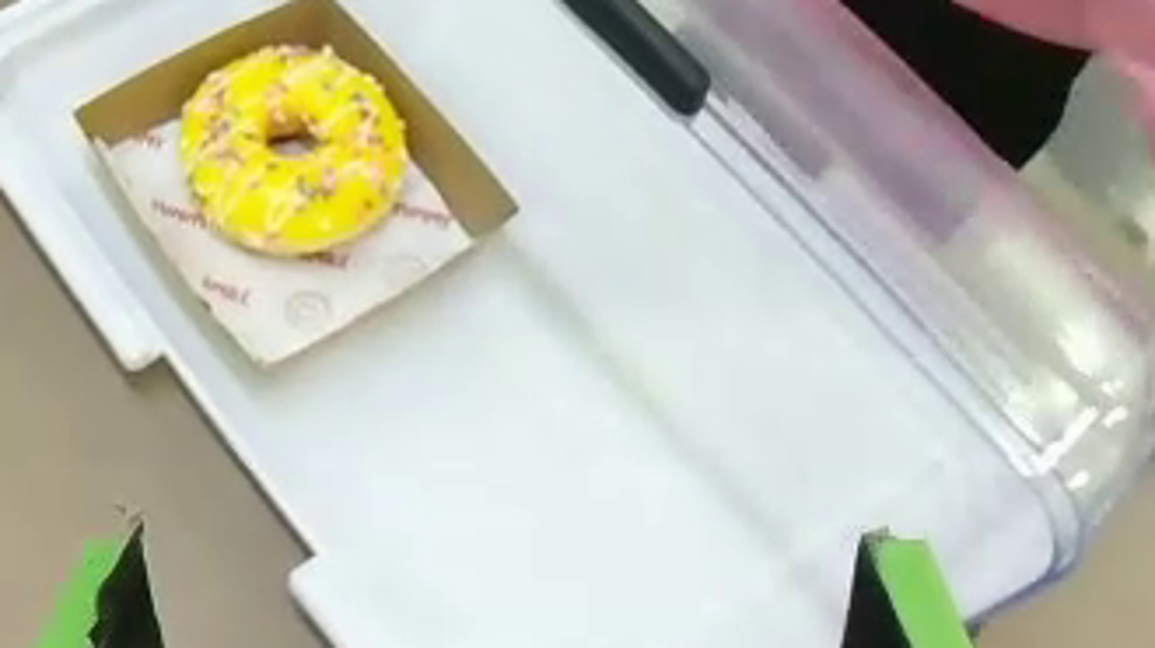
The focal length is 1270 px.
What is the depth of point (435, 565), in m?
0.453
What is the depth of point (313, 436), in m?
0.474
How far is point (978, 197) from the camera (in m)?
0.365
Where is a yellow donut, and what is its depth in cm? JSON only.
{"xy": [323, 190], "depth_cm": 50.0}
